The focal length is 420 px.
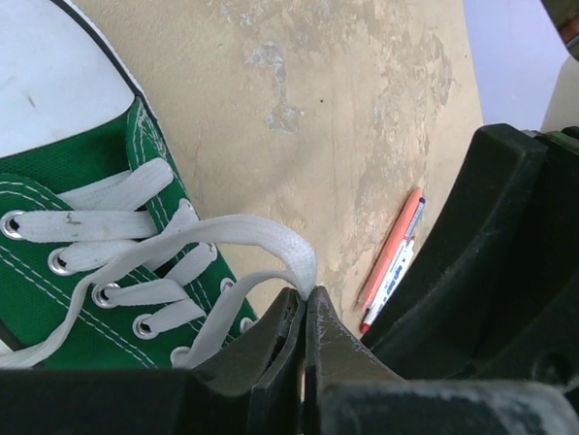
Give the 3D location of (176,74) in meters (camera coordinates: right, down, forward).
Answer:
(-0.057, -0.072, 0.217)

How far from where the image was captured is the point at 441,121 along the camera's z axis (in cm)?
44.5

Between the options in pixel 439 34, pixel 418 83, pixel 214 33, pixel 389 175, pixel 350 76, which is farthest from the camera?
pixel 439 34

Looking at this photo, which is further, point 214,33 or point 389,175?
point 389,175

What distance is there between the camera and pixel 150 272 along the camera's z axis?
149 mm

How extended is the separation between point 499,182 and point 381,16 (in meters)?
0.288

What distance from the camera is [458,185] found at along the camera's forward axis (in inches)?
5.08

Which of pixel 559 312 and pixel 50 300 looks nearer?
pixel 559 312

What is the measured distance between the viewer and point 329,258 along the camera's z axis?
1.011ft

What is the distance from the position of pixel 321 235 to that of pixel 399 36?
0.208 m

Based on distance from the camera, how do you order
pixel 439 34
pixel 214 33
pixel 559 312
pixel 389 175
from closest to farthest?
1. pixel 559 312
2. pixel 214 33
3. pixel 389 175
4. pixel 439 34

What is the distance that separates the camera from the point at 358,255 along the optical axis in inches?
13.18

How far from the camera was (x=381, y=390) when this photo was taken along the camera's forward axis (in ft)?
0.104

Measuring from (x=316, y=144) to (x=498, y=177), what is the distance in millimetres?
189

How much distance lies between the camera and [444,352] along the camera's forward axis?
0.143 metres

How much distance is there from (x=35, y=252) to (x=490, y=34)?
20.91 inches

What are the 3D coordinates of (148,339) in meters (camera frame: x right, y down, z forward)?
(-0.049, 0.042, 0.149)

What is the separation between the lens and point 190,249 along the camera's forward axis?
0.513 ft

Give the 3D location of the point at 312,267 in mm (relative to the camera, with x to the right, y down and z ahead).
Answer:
(8, 16, 135)

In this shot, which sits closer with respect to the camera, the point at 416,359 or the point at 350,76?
the point at 416,359

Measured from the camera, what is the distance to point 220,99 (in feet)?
0.775

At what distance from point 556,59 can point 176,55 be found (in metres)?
0.456

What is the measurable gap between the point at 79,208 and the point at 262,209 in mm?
129
